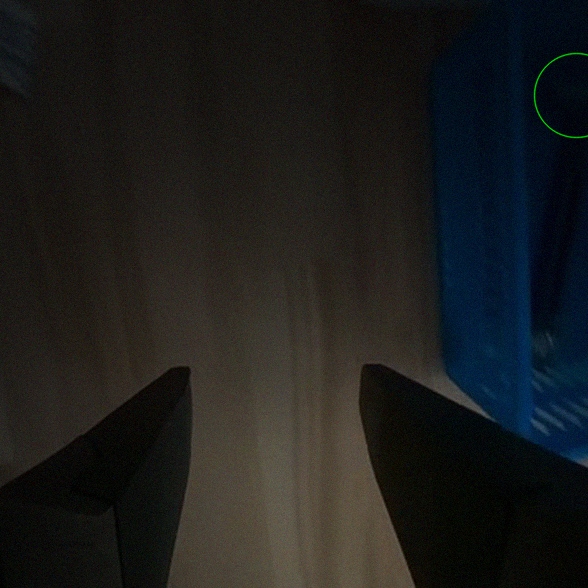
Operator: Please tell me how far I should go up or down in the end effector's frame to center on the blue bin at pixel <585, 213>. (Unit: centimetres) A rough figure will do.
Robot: up by 1 cm
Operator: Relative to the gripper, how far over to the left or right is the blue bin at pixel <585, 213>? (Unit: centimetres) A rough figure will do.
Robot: right by 14 cm
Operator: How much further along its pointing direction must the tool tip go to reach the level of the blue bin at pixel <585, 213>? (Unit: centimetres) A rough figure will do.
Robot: 13 cm
